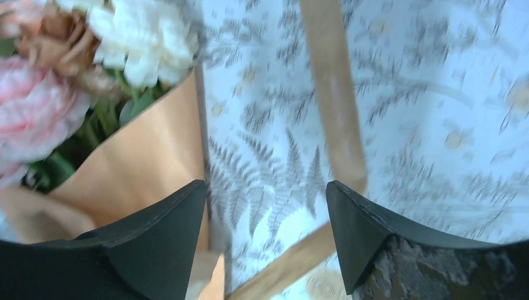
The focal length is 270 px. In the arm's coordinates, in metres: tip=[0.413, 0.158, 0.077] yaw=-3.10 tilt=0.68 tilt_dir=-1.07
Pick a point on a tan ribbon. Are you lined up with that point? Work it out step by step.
Tan ribbon: pixel (313, 250)
Going straight down, the gripper lands at: (298, 152)
Offset right in the image ≈ 0.015 m
Offset up in the image ≈ -0.089 m
Image right, in the arm's axes = (cos(yaw), sin(yaw)) = (cos(-3.10), sin(-3.10)) = (-0.999, -0.042)
Image up, in the arm's axes = (-sin(yaw), cos(yaw)) = (0.042, -0.999)
Move = offset right × image right + offset up × image up = 0.015 × (-0.999, -0.042) + (-0.089) × (0.042, -0.999) = (-0.019, 0.088) m
Goal = tip + move = (0.413, 0.158) + (-0.019, 0.088) = (0.394, 0.246) m
Distance to move = √((-0.019)² + 0.088²) = 0.090 m
Lined up (within 0.02 m)? 0.090 ≥ 0.02, so no
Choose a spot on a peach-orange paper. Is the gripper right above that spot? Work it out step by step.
Peach-orange paper: pixel (146, 162)
Going straight down, the gripper lands at: (298, 152)
Offset right in the image ≈ -0.107 m
Offset up in the image ≈ -0.004 m
Image right, in the arm's axes = (cos(yaw), sin(yaw)) = (cos(-3.10), sin(-3.10)) = (-0.999, -0.042)
Image up, in the arm's axes = (-sin(yaw), cos(yaw)) = (0.042, -0.999)
Move = offset right × image right + offset up × image up = -0.107 × (-0.999, -0.042) + (-0.004) × (0.042, -0.999) = (0.107, 0.008) m
Goal = tip + move = (0.413, 0.158) + (0.107, 0.008) = (0.520, 0.166) m
Distance to move = √(0.107² + 0.008²) = 0.107 m
Lined up (within 0.02 m)? 0.107 ≥ 0.02, so no
